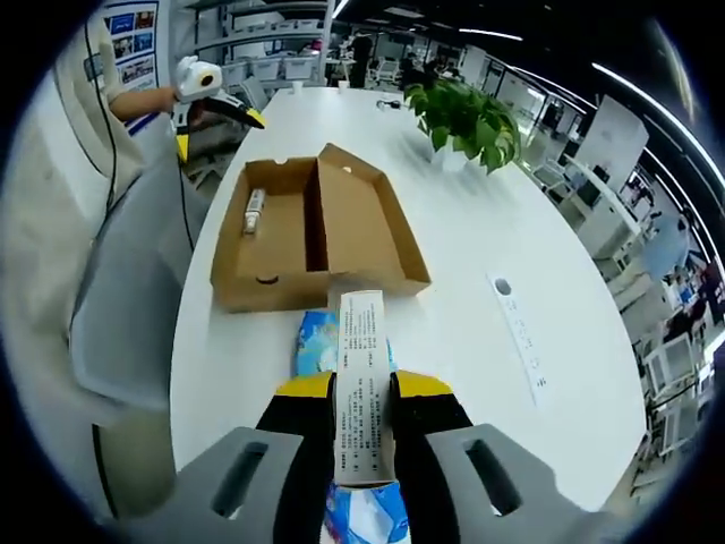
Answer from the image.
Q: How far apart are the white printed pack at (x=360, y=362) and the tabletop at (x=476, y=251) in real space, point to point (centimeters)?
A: ~44.2 centimeters
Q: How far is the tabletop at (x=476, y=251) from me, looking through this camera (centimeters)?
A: ~47.5 centimeters
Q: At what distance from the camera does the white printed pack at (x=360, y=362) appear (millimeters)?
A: ~116 millimeters
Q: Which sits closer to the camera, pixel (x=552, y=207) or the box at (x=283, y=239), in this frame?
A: the box at (x=283, y=239)
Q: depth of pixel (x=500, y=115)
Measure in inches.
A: ~18.3 inches
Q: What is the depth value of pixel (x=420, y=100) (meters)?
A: ~0.542 meters
